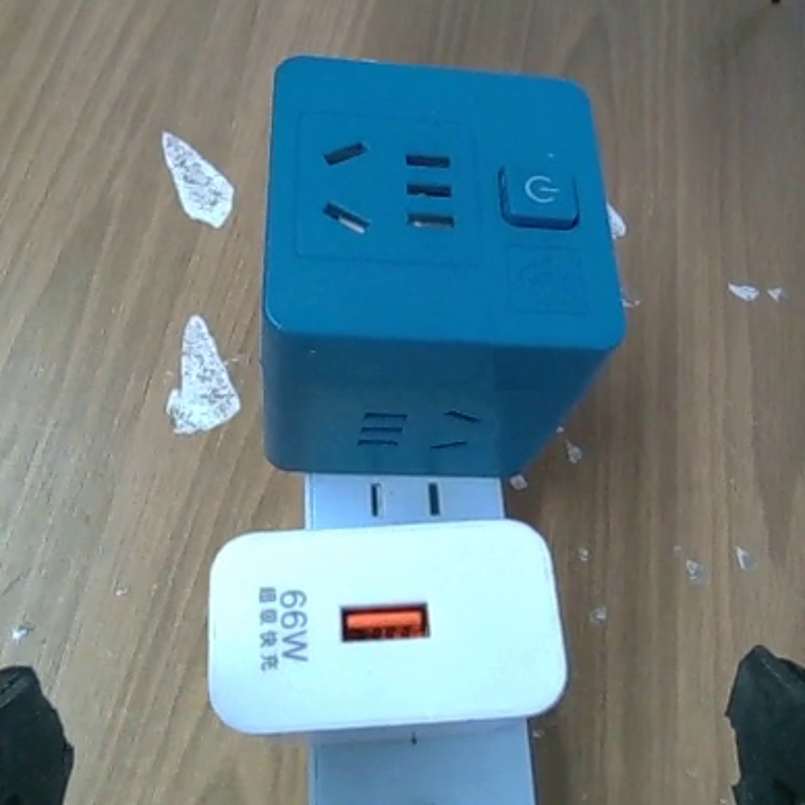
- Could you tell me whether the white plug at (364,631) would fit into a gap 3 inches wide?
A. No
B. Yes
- B. Yes
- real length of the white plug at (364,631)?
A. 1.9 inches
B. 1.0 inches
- A. 1.9 inches
